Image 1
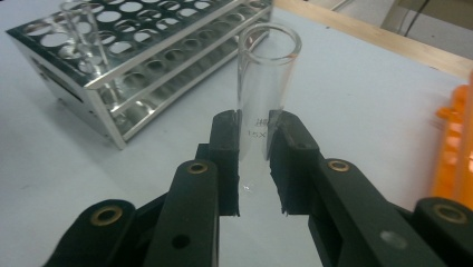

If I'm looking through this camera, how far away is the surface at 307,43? ~325mm
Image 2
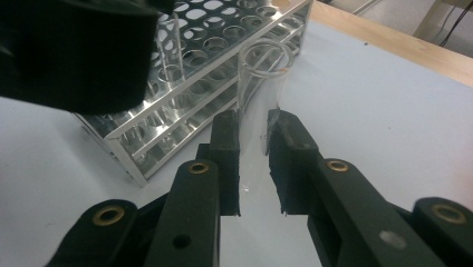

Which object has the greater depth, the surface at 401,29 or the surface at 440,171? the surface at 401,29
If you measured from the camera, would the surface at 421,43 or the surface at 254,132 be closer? the surface at 254,132
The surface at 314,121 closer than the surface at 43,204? no
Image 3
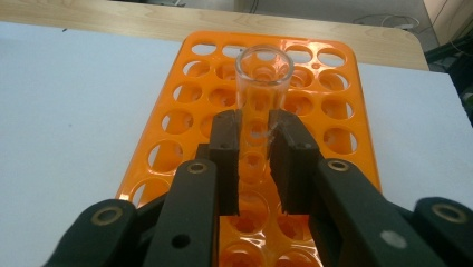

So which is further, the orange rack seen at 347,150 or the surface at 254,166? the orange rack seen at 347,150
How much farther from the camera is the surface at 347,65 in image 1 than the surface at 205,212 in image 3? 243mm
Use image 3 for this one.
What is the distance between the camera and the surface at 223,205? ~81mm
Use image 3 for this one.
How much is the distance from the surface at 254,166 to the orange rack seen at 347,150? ~59mm
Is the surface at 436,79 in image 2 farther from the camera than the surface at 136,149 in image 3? yes
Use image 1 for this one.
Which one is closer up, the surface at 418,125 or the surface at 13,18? the surface at 418,125
